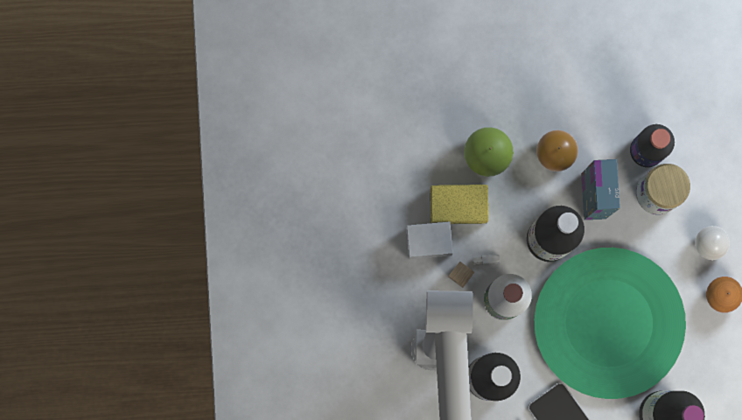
Input: Check which of point <174, 416> and the can at pixel <662, 189> is farther from the camera.
Output: point <174, 416>
Input: Relative to the camera, is point <177, 313> farther off than point <611, 366>?
Output: Yes.
Input: Report the depth value at the bottle at pixel <555, 234>. Answer in m. Leave out the unit.
Output: 2.81
Input: What distance separates the sponge at pixel <459, 204> from the camera? Answer in m. Leave out the unit.
Output: 3.01
Input: Checking: how far is point <107, 178> from my camera right now? Answer in m. Leave out the unit.
Output: 3.88
Input: How far from the camera would you say point <557, 143> is? Answer in m. Leave out the unit.
Output: 3.00
Input: Let me know whether point <153, 4> is farther from the camera than 5 metres.
Output: No.
Input: Point <575, 264> is how far from the camera? Answer in m. Leave out the unit.
Output: 3.03
